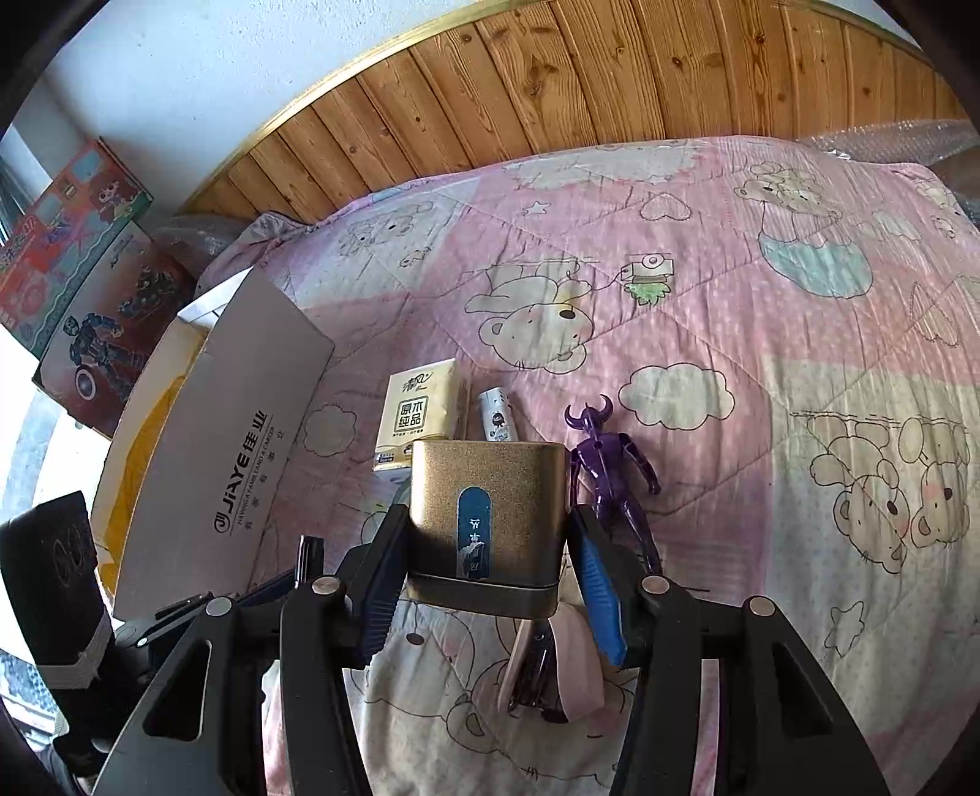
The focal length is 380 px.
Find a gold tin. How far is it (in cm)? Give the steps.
Pixel: (515, 485)
Opposite edges: (415, 526), (564, 531)
Size in pixels = √((564 − 415)² + (531 − 526)²) = 149 px
Actual size ≈ 4.2 cm
Depth = focal length × actual size / size in pixels = 380 × 4.2 / 149 = 10.7 cm
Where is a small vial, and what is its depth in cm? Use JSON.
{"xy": [495, 407], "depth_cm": 22.9}
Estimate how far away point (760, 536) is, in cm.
14.2
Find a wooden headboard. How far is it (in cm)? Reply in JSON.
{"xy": [430, 95], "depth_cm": 35.7}
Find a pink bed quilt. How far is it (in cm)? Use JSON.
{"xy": [770, 308], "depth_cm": 19.4}
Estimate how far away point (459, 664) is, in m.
0.169
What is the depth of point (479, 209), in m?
0.378
